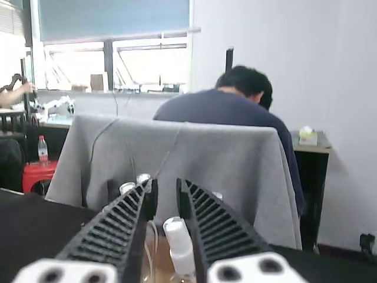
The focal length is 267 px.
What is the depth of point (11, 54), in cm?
265.6
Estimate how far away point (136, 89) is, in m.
2.479
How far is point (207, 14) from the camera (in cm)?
194.4
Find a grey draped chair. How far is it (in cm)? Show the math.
Position in the image: (177, 153)
Endpoints: (63, 151), (293, 189)
Span in the image = √((293 − 63)² + (189 − 151)²) = 233 px
True span ≈ 49.4 cm
Depth = focal length × true span / span in the image = 267 × 49.4 / 233 = 56.6 cm
